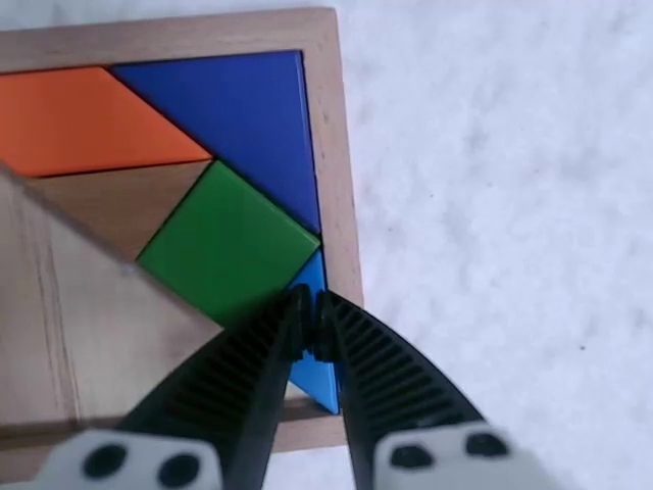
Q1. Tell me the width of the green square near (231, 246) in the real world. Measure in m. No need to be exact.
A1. around 0.04 m

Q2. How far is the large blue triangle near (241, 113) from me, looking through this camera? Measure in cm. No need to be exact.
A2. around 13 cm

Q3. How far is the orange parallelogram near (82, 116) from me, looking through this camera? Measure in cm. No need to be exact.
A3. around 12 cm

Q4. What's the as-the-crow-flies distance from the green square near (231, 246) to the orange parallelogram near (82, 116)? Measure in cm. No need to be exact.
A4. around 5 cm

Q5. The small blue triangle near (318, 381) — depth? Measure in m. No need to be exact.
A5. around 0.14 m

